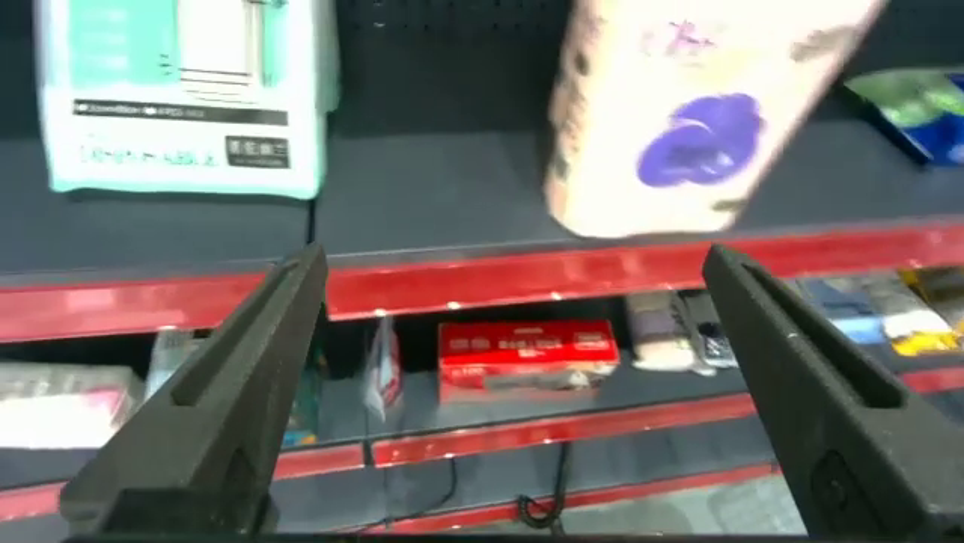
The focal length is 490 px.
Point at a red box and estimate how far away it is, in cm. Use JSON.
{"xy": [503, 359], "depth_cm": 63.4}
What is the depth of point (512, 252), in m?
0.369
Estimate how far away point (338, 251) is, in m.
0.348
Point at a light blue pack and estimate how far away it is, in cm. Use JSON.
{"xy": [189, 83], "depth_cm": 33.5}
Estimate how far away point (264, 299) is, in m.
0.105
